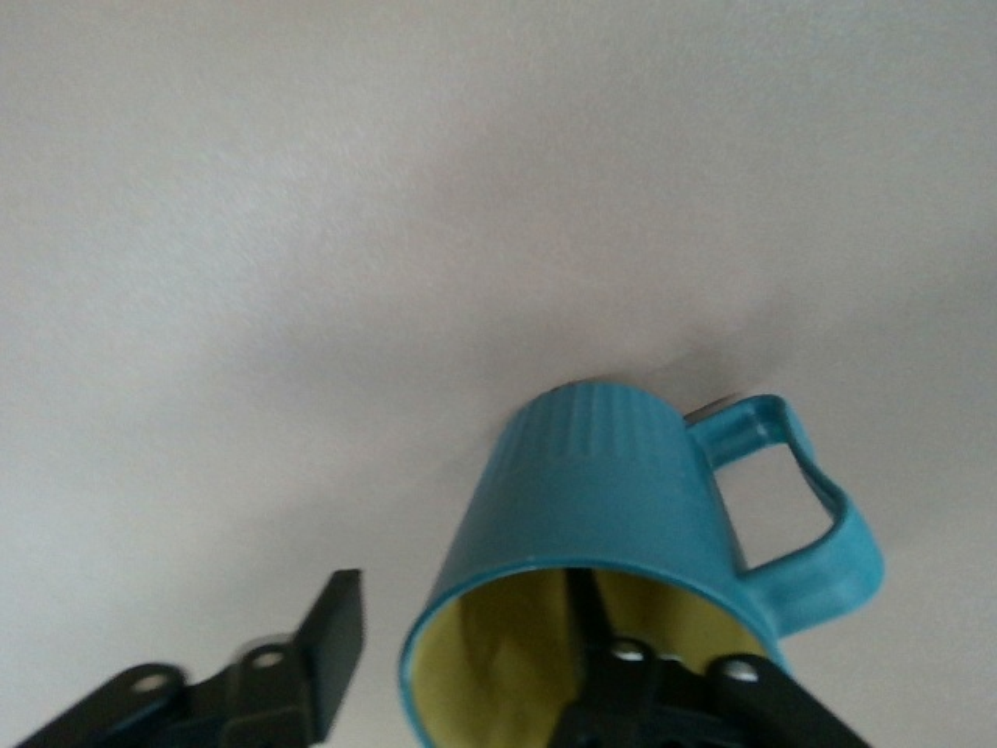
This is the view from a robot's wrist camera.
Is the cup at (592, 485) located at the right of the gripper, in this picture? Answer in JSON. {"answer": true}
